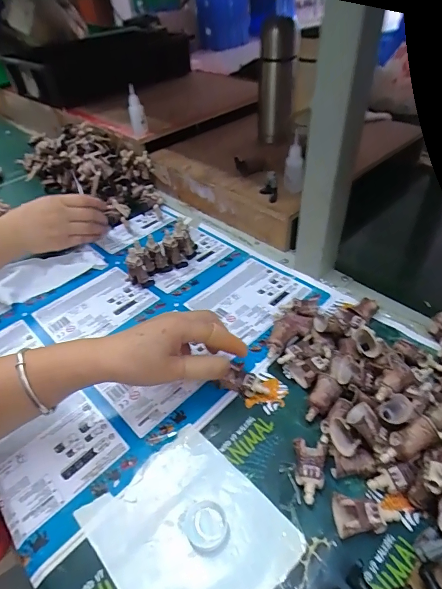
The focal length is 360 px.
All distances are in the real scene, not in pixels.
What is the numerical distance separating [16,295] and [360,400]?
0.45 m

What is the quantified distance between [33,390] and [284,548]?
9.30 inches

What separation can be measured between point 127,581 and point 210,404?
15.4 centimetres

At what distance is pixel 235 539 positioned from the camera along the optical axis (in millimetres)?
282

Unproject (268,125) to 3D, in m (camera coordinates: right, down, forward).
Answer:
(0.087, -0.312, 0.675)

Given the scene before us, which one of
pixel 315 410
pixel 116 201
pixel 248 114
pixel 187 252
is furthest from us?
pixel 248 114

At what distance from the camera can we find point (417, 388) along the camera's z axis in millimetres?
336

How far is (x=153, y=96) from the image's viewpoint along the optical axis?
2.963ft

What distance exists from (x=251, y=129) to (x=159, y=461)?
722mm

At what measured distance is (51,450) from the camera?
0.35m

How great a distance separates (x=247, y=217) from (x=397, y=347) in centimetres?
29.5

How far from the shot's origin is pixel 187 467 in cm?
32.8

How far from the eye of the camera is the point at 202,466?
1.076 feet

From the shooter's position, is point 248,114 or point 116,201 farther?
point 248,114

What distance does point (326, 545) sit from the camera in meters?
0.28

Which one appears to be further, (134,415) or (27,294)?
(27,294)

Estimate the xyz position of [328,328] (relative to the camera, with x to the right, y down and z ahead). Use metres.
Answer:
(0.115, 0.036, 0.389)

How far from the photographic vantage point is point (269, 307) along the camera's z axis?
0.47 m

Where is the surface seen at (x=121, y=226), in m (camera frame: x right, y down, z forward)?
(-0.170, -0.117, 0.622)

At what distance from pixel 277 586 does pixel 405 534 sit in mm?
107

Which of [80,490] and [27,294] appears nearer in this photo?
[80,490]

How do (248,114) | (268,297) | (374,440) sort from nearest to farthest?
(374,440)
(268,297)
(248,114)

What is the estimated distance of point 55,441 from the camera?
0.35 metres
